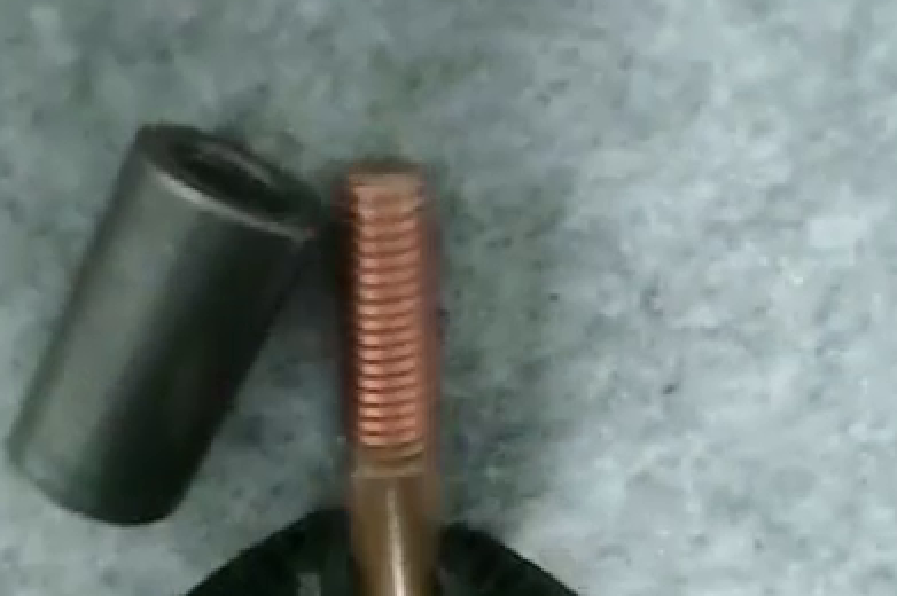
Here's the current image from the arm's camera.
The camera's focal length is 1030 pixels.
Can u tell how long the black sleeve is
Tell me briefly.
Around 4.6 centimetres, longest side.
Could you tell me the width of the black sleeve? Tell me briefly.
2.0 centimetres, roughly.
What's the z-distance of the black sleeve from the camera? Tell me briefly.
Its depth is about 11.1 centimetres.
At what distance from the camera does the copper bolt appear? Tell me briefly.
The camera is 11.3 centimetres from the copper bolt.
